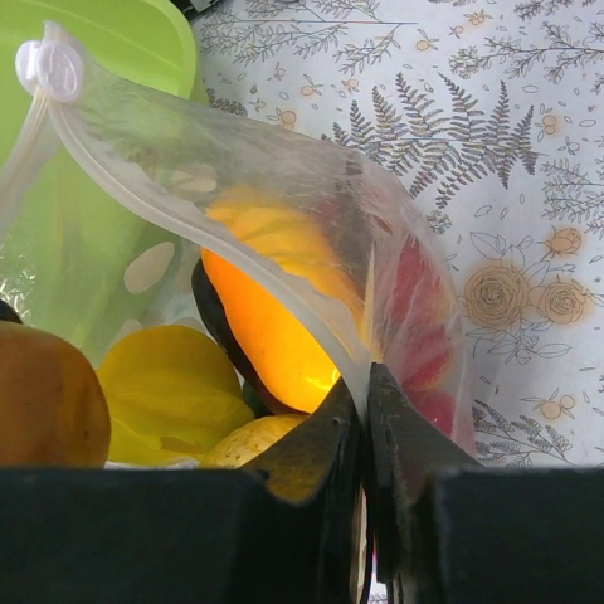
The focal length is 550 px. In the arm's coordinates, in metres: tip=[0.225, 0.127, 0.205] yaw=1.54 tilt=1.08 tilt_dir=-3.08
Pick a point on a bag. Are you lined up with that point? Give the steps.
Bag: at (140, 144)
Spot straight below the gripper: (425, 397)
Offset right in the image ≈ -0.069 m
Offset up in the image ≈ 0.071 m
Image right, in the arm's axes = (cos(yaw), sin(yaw)) = (cos(1.54), sin(1.54)) = (0.031, 1.000)
Image up, in the arm's axes = (-sin(yaw), cos(yaw)) = (-1.000, 0.031)
Move = offset right × image right + offset up × image up = -0.069 × (0.031, 1.000) + 0.071 × (-1.000, 0.031) = (-0.073, -0.067) m
Goal = tip + move = (0.225, 0.127) + (-0.073, -0.067) = (0.152, 0.060) m
Distance to move = √((-0.073)² + (-0.067)²) = 0.099 m
Lined up (within 0.02 m)? 0.099 ≥ 0.02, so no
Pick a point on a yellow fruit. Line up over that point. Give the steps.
Yellow fruit: at (166, 374)
Spot straight below the gripper: (425, 397)
Offset right in the image ≈ -0.097 m
Offset up in the image ≈ 0.006 m
Image right, in the arm's axes = (cos(yaw), sin(yaw)) = (cos(1.54), sin(1.54)) = (0.031, 1.000)
Image up, in the arm's axes = (-sin(yaw), cos(yaw)) = (-1.000, 0.031)
Move = offset right × image right + offset up × image up = -0.097 × (0.031, 1.000) + 0.006 × (-1.000, 0.031) = (-0.009, -0.097) m
Goal = tip + move = (0.225, 0.127) + (-0.009, -0.097) = (0.216, 0.030) m
Distance to move = √((-0.009)² + (-0.097)²) = 0.097 m
Lined up before the move (within 0.02 m)? 0.097 ≥ 0.02, so no
